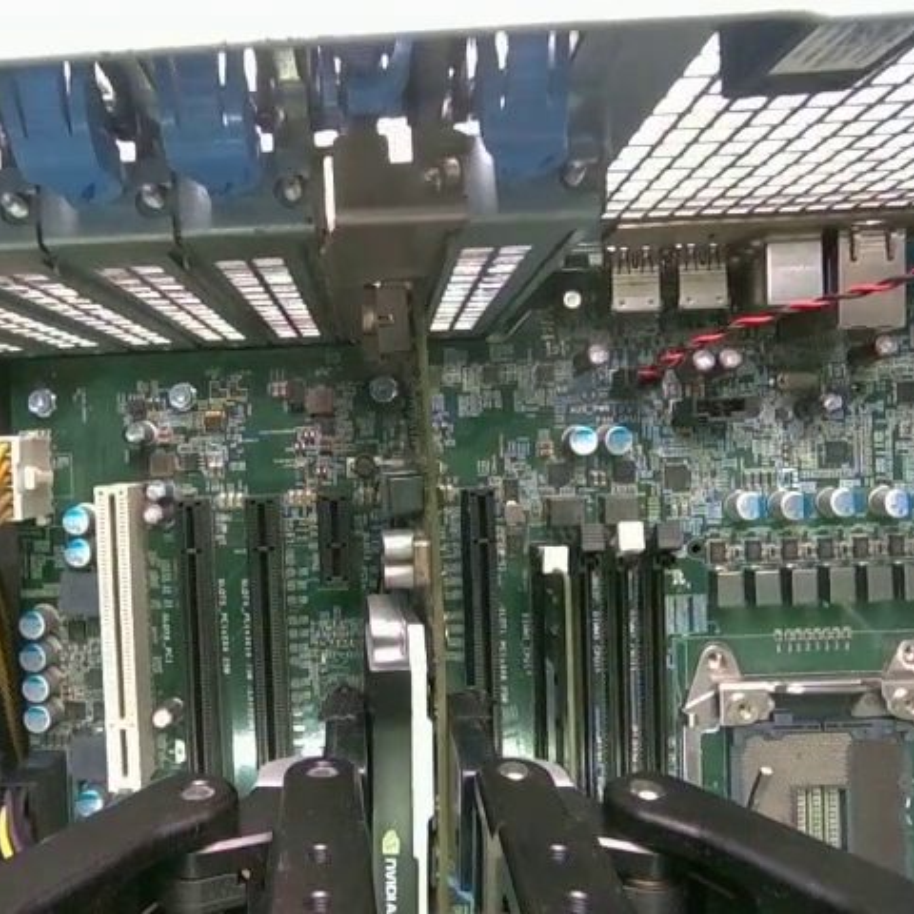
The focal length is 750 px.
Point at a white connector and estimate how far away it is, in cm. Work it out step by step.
Position in the image: (31, 467)
Edges: (11, 434), (17, 521)
Apparent size = √((17 − 11)² + (521 − 434)²) = 87 px
True size ≈ 2.4 cm
Depth = focal length × true size ÷ apparent size = 750 × 2.4 ÷ 87 = 20.7 cm
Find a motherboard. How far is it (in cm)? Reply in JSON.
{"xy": [703, 566], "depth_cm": 21.6}
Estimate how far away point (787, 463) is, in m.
0.215
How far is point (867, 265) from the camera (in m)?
0.185
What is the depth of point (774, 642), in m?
0.215
